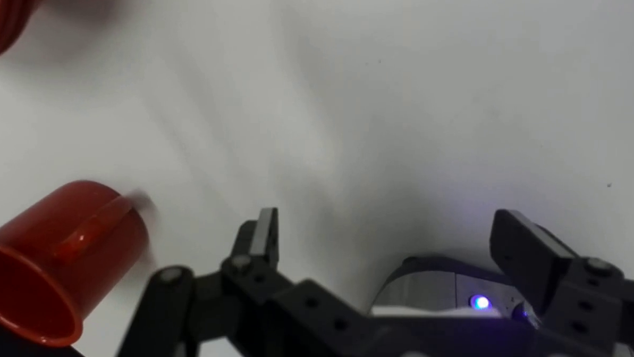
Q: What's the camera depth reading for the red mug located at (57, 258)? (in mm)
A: 232 mm
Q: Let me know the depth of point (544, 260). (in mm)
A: 127 mm
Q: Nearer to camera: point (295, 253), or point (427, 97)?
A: point (427, 97)
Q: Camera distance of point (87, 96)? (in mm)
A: 252 mm
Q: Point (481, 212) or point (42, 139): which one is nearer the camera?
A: point (481, 212)
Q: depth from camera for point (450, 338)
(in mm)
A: 88 mm
